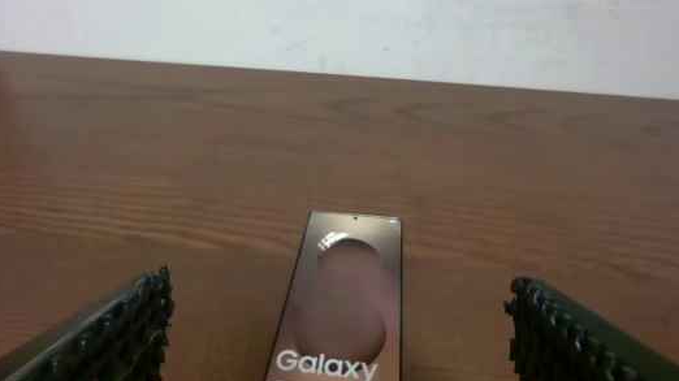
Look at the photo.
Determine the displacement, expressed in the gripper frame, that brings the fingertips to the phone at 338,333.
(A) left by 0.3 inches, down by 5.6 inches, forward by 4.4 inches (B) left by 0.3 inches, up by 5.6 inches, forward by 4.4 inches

(A)

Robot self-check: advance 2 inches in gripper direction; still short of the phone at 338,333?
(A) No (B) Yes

(B)

